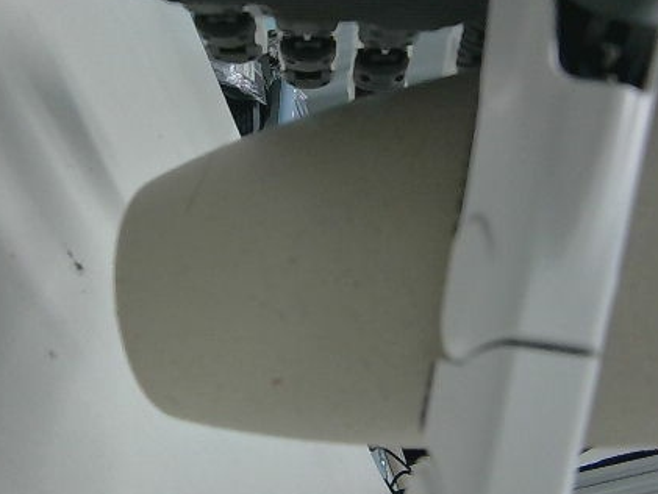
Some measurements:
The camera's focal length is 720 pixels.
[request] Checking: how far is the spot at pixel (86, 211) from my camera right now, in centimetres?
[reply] ~26.7 centimetres
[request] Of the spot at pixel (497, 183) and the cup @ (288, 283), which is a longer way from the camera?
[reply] The cup @ (288, 283)
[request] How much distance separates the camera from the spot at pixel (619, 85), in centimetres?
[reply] ~7.3 centimetres
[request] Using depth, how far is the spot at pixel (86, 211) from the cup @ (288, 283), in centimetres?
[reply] ~17.6 centimetres
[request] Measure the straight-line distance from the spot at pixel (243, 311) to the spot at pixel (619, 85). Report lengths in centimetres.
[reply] ~6.8 centimetres
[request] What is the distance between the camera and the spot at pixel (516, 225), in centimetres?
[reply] ~7.8 centimetres
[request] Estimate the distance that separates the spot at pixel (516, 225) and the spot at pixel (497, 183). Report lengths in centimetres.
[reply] ~0.5 centimetres
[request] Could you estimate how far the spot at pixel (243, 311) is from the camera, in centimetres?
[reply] ~11.8 centimetres
